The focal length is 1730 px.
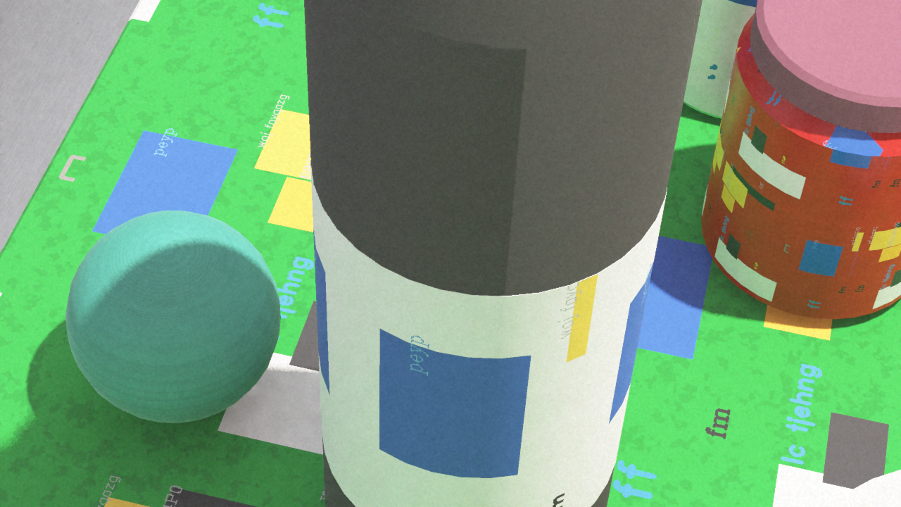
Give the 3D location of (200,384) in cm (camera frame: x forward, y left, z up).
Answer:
(52.0, 7.5, -3.9)

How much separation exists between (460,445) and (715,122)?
253 millimetres

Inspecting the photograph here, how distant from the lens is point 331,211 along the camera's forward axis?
40.7 centimetres

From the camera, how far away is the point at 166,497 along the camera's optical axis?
1.771 ft

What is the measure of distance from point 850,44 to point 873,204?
0.052m

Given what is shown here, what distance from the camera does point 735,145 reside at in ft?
1.843

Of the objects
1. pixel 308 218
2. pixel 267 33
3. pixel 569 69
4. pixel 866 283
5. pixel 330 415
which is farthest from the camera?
pixel 267 33

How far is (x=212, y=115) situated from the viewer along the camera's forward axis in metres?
0.649

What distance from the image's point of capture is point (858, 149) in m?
0.526

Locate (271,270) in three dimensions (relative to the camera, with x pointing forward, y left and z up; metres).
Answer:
(0.601, 0.062, -0.006)

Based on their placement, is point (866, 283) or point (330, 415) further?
point (866, 283)

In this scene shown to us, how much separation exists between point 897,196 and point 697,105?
4.93 inches

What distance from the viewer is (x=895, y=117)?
0.518 meters

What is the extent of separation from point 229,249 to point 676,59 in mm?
201

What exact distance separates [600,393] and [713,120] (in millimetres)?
234

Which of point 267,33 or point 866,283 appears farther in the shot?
point 267,33

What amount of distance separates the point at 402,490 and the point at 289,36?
263 millimetres

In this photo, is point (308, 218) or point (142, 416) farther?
point (308, 218)

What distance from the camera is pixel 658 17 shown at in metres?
0.347

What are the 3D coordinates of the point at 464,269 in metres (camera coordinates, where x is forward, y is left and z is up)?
(0.390, -0.003, -0.004)

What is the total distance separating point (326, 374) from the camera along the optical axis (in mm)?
467

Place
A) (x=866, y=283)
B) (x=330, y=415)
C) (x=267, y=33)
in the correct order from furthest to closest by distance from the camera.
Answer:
1. (x=267, y=33)
2. (x=866, y=283)
3. (x=330, y=415)

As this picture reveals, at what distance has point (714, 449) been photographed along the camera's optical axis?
55.8cm
